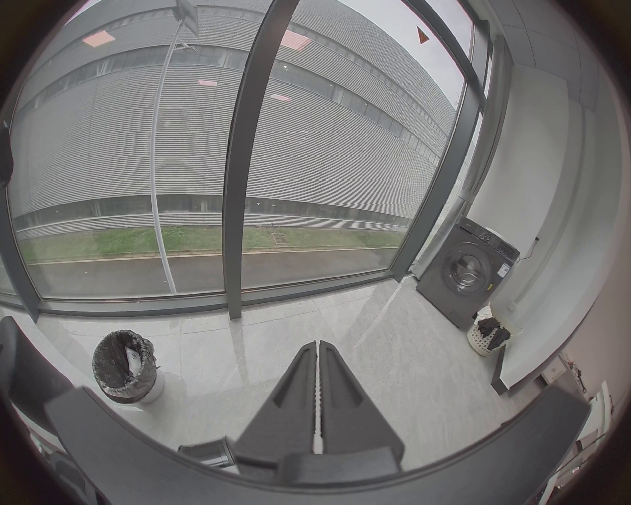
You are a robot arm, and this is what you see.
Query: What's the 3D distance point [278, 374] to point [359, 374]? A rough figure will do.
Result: approximately 42 centimetres
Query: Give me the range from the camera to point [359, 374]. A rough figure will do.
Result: approximately 76 centimetres
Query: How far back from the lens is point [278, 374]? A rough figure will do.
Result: approximately 66 centimetres
